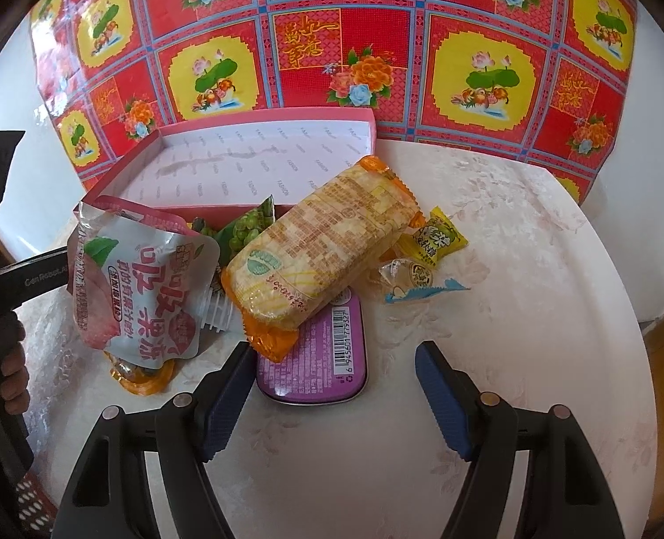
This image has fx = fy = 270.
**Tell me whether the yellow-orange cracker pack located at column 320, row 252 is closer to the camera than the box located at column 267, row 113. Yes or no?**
yes

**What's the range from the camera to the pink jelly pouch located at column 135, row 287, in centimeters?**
8.9 centimeters

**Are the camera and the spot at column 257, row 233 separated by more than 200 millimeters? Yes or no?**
no

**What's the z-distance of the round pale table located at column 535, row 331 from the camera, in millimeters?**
118 millimeters

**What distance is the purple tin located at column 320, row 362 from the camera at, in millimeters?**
103 millimeters

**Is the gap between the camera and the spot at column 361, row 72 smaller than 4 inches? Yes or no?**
no

